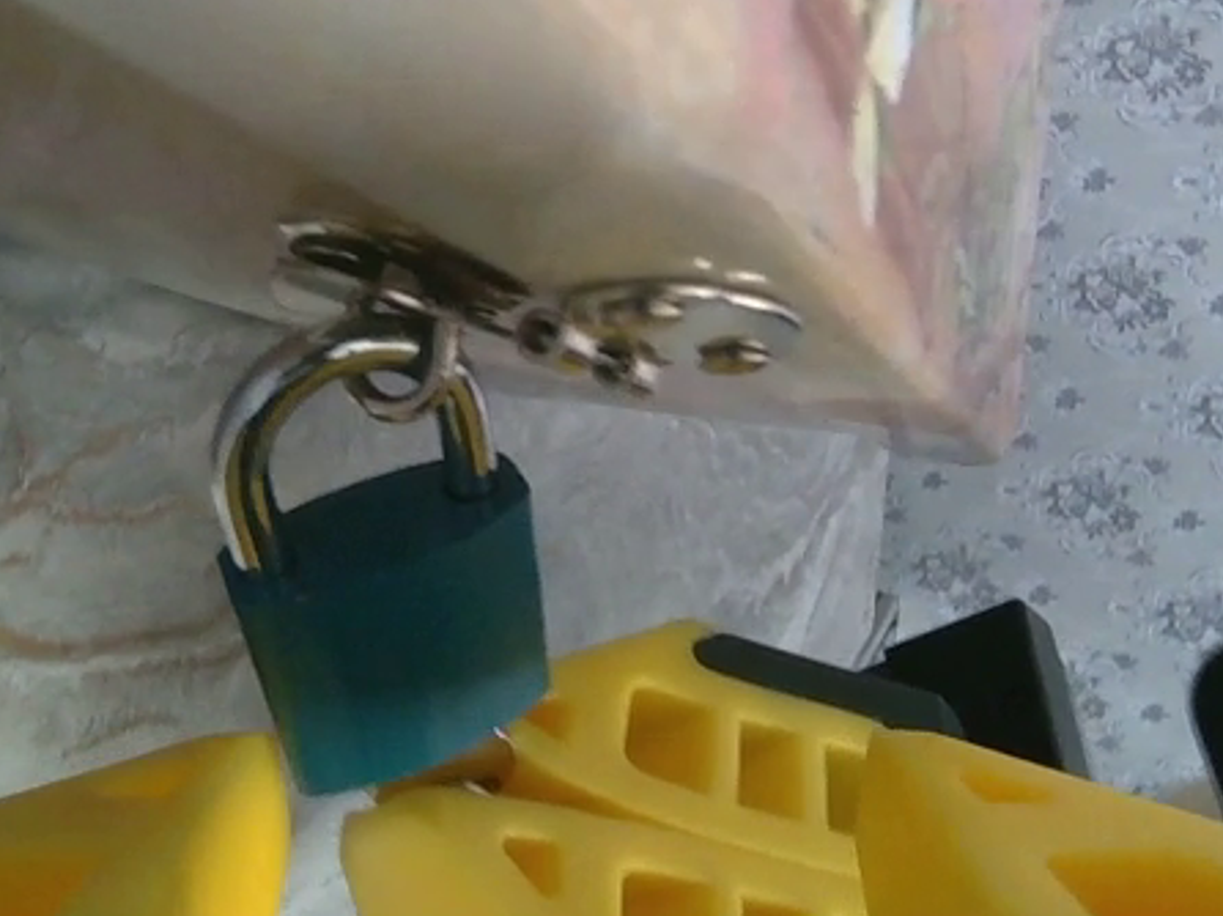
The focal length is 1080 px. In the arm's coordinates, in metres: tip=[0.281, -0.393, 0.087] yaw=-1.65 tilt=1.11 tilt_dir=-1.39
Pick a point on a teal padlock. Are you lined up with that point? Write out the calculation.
Teal padlock: pixel (393, 607)
Spot straight below the gripper: (36, 629)
Offset right in the picture ≈ -0.012 m, ignoring height (the point only appears right of the landing spot because of the viewpoint)
Offset up in the picture ≈ 0.020 m
Picture right, in the arm's axes = (cos(yaw), sin(yaw)) = (cos(-1.65), sin(-1.65)) = (-0.079, -0.997)
Picture up, in the arm's axes = (-sin(yaw), cos(yaw)) = (0.997, -0.079)
Move = offset right × picture right + offset up × picture up = -0.012 × (-0.079, -0.997) + 0.020 × (0.997, -0.079) = (0.021, 0.010) m
New position = tip + move = (0.281, -0.393) + (0.021, 0.010) = (0.302, -0.383) m
Length of the move = √(0.021² + 0.010²) = 0.023 m
Lined up (within 0.02 m)? 0.023 ≥ 0.02, so no
